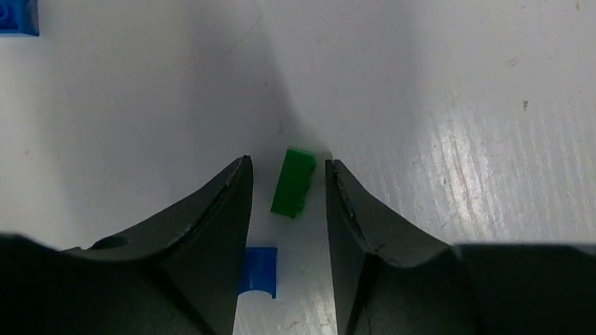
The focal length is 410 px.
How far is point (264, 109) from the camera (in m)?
0.15
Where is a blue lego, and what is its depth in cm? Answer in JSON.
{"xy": [5, 9], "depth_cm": 14.2}
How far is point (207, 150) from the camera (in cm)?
15.2
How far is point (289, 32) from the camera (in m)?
0.15
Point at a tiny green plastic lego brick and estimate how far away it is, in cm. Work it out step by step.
Pixel: (299, 163)
Edges: (284, 216), (303, 151)
Apparent size = √((303 - 284)² + (216 - 151)²) = 68 px
Real size ≈ 2.4 cm
Depth = focal length × real size / apparent size = 410 × 2.4 / 68 = 14.5 cm
